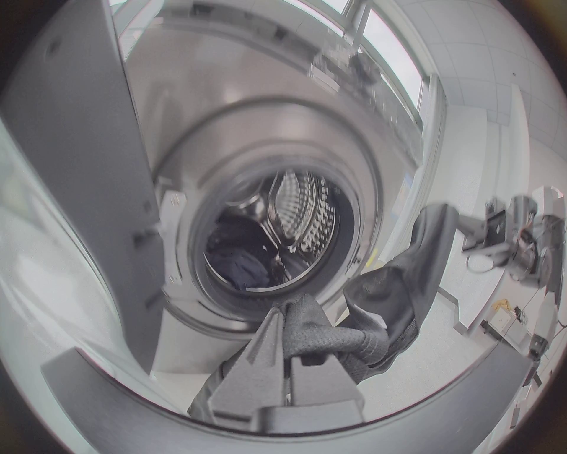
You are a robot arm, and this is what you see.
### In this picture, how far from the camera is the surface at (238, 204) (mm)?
463 millimetres

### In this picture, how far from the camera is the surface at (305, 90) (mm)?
147 millimetres

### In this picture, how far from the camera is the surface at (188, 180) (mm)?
150 millimetres

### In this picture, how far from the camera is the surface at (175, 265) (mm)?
179 millimetres

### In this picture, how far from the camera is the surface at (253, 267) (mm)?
390 millimetres

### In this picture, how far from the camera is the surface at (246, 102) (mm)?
135 millimetres

